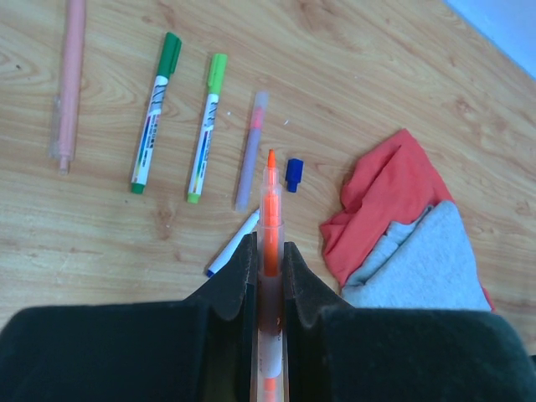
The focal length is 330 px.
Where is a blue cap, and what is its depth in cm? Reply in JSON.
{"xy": [295, 165], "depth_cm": 33.0}
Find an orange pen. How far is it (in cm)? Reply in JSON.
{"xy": [270, 238], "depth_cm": 11.4}
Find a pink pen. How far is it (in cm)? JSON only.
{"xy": [65, 119], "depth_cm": 23.3}
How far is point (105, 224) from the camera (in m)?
0.25
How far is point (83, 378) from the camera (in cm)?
3.0
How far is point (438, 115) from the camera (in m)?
0.48
